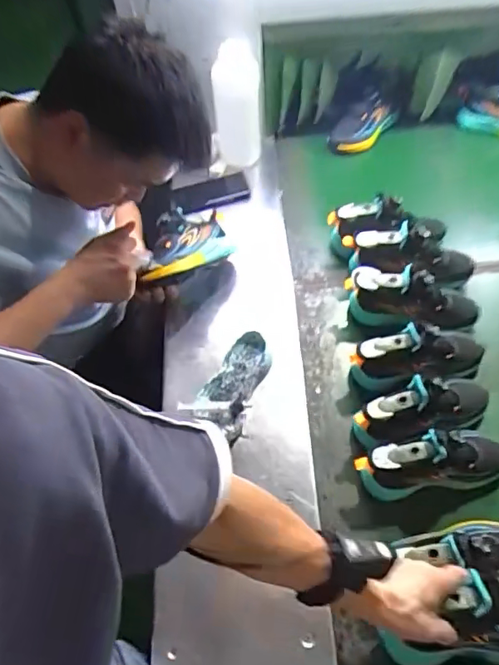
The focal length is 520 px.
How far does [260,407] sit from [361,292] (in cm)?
39.5

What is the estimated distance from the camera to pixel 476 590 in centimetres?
59.2

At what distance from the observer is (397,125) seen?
1.216 m

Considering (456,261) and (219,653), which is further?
(456,261)

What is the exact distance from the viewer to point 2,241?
2.426 feet

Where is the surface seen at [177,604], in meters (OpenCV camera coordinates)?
(-0.097, 0.368, 0.702)

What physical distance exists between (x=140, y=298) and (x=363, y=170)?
0.634m

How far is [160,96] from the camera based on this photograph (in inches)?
28.06

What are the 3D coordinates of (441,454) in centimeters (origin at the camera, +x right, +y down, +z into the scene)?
(26.0, 16.5, 70.5)

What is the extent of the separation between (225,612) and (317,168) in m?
0.956

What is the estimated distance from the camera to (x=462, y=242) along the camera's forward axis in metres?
1.076

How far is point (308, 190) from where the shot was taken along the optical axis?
49.48 inches

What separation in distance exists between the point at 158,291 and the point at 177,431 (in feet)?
1.885

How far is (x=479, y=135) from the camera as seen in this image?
1179mm

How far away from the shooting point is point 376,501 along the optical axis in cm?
80.5

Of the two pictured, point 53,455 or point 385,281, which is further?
point 385,281

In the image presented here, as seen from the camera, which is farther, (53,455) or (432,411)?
(432,411)

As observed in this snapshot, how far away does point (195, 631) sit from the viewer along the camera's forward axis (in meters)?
0.689

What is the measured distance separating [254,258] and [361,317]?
315mm

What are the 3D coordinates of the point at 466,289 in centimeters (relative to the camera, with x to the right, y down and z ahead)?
(39.8, -7.8, 95.2)

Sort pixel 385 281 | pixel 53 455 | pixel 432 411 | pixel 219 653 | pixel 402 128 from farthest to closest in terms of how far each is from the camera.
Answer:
1. pixel 402 128
2. pixel 385 281
3. pixel 432 411
4. pixel 219 653
5. pixel 53 455

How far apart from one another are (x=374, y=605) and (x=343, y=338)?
505 mm

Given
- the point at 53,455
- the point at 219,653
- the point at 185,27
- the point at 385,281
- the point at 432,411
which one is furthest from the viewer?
the point at 185,27
